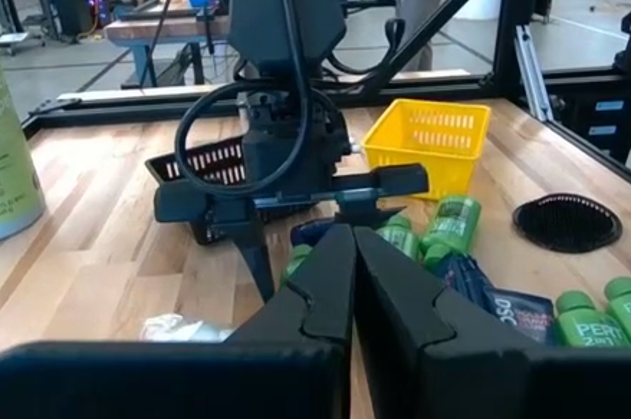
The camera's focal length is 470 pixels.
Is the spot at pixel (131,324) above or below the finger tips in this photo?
below
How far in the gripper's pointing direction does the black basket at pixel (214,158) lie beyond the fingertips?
369 mm
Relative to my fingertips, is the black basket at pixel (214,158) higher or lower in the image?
higher
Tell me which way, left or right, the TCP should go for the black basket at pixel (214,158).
left
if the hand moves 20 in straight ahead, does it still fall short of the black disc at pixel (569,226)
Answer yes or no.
no
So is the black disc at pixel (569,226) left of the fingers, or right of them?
right
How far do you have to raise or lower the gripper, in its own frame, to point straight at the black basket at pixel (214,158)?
95 mm down
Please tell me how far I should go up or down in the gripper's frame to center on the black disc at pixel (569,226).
127 mm down
